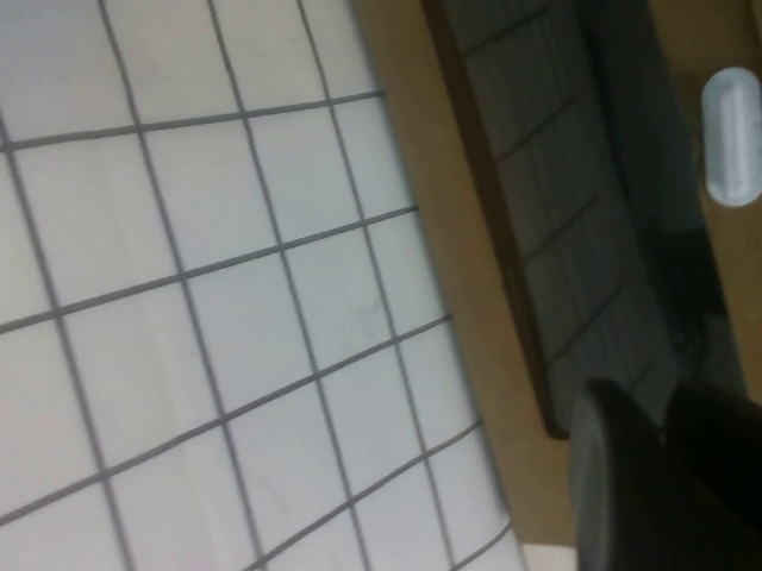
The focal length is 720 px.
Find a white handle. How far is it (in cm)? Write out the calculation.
Pixel: (730, 133)
Endpoints: (731, 67), (731, 207)
Size in the image = 207 - 67 = 140 px
Physical size ≈ 4.0 cm
Depth = focal length · physical size / size in the image = 720 · 4.0 / 140 = 20.6 cm
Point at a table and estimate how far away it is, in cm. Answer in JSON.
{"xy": [179, 296], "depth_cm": 23.0}
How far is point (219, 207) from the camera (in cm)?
24.4
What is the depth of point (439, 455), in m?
0.293
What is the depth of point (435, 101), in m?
0.274
